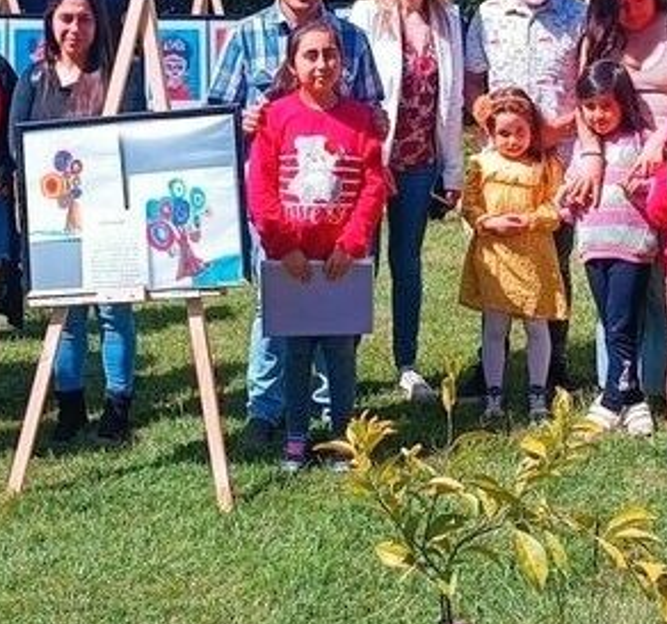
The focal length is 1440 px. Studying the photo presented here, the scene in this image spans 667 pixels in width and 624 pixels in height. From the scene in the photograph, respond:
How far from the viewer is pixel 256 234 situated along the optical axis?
5.21 meters

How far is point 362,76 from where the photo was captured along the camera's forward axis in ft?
17.3

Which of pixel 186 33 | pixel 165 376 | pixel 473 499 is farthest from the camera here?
pixel 186 33

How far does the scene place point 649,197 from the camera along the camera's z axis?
5265 mm

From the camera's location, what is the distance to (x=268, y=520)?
4.77 meters

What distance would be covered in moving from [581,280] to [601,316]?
2569mm

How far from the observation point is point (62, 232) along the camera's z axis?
5090 millimetres

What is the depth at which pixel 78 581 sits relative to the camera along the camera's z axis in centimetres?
435

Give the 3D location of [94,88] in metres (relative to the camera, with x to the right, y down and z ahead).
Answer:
(-0.92, -0.86, 5.43)

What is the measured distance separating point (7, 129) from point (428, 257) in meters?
4.04

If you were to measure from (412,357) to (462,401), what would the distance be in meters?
0.30

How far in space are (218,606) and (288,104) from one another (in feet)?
6.08

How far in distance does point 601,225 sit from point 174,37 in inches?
214

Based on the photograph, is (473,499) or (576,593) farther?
(576,593)

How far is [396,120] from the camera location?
557cm

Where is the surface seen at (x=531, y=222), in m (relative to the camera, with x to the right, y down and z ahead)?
(0.76, -0.34, 5.55)

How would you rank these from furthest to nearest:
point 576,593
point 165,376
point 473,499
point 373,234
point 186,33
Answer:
point 186,33, point 165,376, point 373,234, point 576,593, point 473,499

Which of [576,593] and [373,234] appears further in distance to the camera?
[373,234]

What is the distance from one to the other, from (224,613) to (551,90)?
263cm

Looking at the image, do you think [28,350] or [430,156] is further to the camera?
[28,350]

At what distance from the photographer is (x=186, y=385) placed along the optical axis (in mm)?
6433

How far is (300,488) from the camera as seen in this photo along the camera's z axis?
5.06 metres

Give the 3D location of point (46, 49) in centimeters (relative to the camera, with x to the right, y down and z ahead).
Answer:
(-110, -101, 543)
